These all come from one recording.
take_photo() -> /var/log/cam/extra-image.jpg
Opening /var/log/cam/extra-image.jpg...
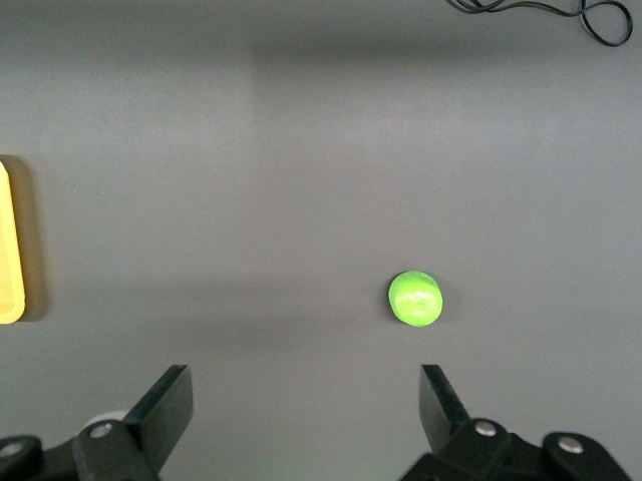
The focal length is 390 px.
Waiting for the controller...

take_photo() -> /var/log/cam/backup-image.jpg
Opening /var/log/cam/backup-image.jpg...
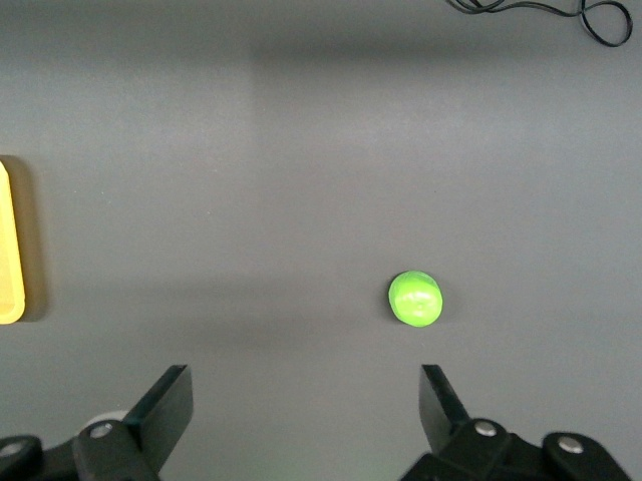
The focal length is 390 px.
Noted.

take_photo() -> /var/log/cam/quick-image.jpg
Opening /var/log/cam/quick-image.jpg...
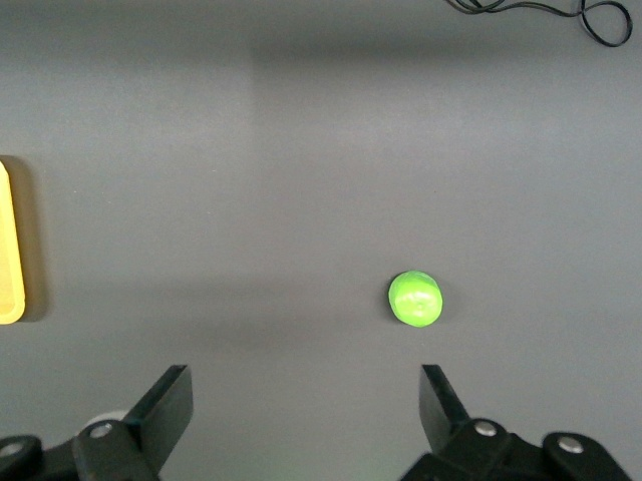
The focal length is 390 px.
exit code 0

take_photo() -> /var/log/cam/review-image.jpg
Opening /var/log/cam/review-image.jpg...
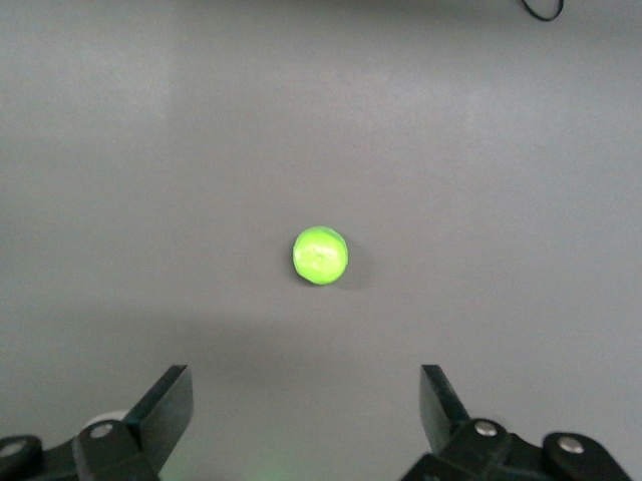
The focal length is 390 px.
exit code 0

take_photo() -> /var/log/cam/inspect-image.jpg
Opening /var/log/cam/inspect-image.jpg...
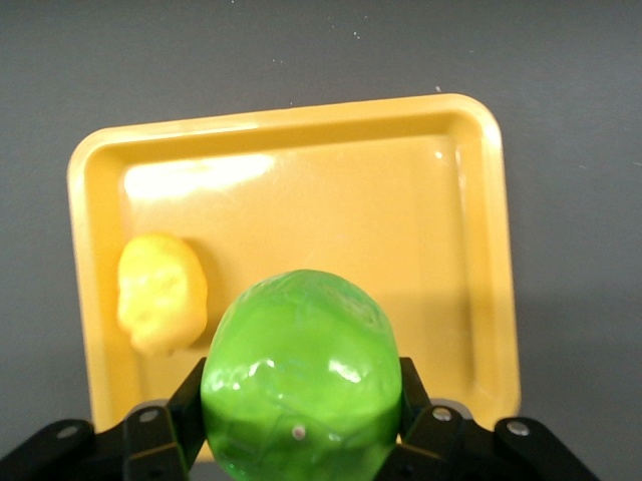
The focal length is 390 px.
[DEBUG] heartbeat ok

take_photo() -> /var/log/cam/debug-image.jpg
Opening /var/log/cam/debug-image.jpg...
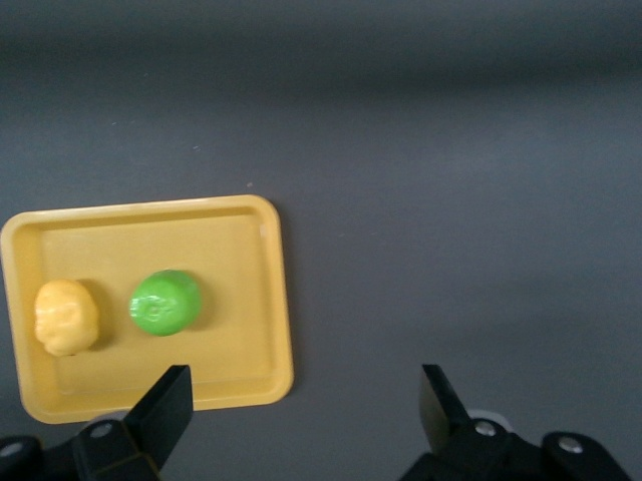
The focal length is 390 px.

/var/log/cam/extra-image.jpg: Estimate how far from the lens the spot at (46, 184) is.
23.2 inches
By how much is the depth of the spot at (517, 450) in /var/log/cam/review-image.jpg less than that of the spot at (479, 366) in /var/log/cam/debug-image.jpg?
16.9 inches
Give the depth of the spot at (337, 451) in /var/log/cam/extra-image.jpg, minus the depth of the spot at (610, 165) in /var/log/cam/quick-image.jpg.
3.9 inches
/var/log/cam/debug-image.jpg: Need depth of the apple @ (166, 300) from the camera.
17.0 inches
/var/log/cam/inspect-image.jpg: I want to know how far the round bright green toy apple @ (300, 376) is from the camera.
4.4 inches
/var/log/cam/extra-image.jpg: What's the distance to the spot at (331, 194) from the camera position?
22.8 inches
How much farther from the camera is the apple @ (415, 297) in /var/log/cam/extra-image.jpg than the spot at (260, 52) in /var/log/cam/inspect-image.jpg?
8.4 inches
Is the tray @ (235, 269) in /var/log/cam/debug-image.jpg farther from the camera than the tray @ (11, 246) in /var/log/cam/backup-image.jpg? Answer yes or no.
no
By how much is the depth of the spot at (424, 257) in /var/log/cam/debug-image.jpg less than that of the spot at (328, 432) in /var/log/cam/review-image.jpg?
3.1 inches
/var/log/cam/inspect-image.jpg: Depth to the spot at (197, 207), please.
12.7 inches
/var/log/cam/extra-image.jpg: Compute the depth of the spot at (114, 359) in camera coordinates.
25.2 inches
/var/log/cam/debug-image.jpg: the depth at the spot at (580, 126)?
20.1 inches
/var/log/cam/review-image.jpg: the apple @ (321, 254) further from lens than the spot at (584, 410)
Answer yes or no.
no
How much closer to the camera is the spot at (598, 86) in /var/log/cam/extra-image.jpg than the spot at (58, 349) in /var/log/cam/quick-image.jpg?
3.9 inches
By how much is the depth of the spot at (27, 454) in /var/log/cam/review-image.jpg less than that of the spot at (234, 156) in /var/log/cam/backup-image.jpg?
18.8 inches
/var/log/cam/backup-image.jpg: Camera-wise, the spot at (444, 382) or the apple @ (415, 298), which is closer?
the spot at (444, 382)
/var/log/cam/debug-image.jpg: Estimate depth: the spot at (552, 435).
4.0 inches
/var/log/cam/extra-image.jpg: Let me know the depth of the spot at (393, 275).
23.5 inches
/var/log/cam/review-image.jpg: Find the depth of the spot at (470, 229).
21.8 inches
